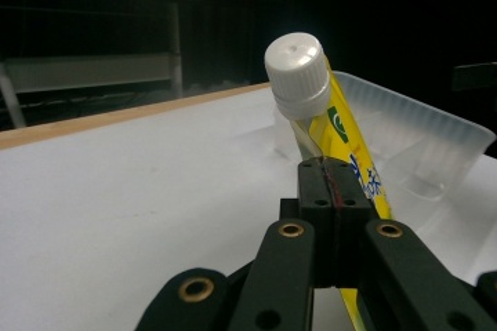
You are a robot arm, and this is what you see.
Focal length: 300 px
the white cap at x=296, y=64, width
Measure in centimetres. 2.2 centimetres
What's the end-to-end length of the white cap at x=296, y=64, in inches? 1.3 inches
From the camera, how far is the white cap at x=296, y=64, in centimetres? 10.5 centimetres
